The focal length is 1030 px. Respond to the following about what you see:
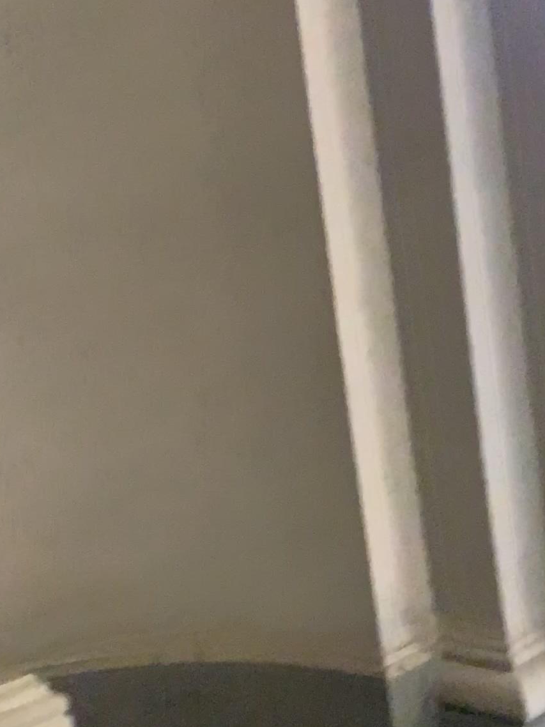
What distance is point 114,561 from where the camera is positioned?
239 cm

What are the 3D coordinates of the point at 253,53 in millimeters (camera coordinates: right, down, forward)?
(-40, -634, 2147)

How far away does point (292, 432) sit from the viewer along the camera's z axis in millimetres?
2196

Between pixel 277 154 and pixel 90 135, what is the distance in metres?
0.47

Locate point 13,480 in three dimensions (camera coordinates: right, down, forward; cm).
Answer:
(-61, 28, 238)

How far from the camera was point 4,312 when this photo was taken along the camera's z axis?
2.36 metres

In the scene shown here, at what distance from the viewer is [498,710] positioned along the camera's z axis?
6.75 feet

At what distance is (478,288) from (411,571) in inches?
24.5

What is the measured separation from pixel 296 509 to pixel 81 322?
0.66 m

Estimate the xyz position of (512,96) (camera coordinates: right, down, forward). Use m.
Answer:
(0.49, -0.54, 2.15)

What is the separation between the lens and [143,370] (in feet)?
7.68

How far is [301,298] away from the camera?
2.15 meters

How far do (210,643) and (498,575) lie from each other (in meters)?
0.68

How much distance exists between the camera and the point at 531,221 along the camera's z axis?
215 centimetres

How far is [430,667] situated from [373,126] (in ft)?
3.77

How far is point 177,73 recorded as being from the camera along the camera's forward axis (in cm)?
225

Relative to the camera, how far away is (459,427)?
212cm
